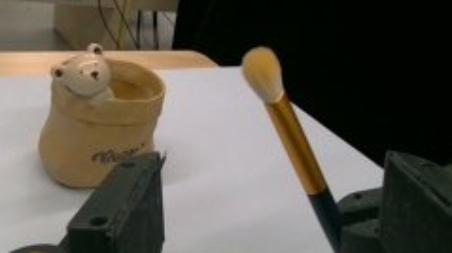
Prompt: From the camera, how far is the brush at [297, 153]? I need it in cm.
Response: about 12.2 cm

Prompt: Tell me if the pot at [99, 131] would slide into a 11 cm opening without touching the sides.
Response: yes

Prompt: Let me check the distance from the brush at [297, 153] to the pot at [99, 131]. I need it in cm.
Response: about 19.0 cm

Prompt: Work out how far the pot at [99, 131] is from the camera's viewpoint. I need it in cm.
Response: about 27.6 cm

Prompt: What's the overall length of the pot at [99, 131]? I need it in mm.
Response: about 101 mm

